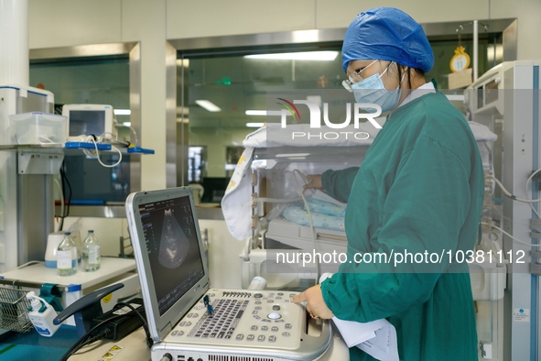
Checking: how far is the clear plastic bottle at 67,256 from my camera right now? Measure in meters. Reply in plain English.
That's 1.80 metres.
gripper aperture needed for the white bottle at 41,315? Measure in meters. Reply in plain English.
About 0.08 metres.
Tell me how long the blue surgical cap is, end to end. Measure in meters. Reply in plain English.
I'd guess 0.24 metres.
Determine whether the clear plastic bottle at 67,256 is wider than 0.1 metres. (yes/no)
No.
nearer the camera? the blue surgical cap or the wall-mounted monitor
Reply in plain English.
The blue surgical cap is the nearer one.
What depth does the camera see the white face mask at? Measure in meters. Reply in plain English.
Estimated at 1.28 metres.
